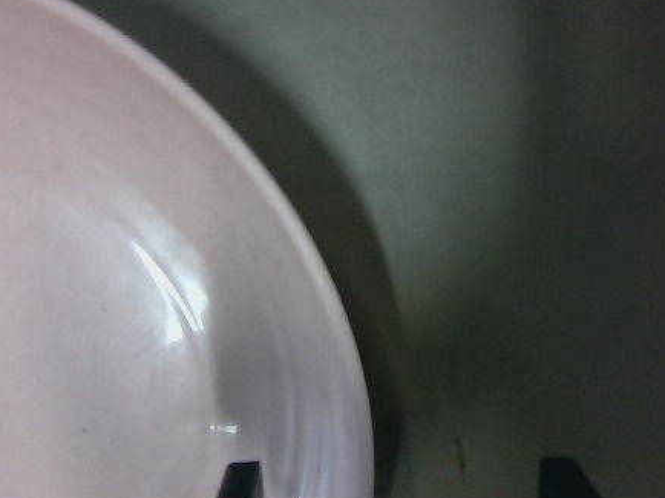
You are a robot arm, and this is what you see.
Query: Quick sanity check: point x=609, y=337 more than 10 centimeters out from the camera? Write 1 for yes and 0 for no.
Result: 1
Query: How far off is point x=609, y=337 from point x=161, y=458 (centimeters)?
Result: Around 10.9 centimeters.
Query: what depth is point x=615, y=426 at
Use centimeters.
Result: Around 16.7 centimeters.
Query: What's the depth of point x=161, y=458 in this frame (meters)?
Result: Around 0.171 meters.
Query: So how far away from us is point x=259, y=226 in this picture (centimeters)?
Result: Around 14.9 centimeters.
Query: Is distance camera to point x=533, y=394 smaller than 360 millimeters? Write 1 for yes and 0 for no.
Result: 1
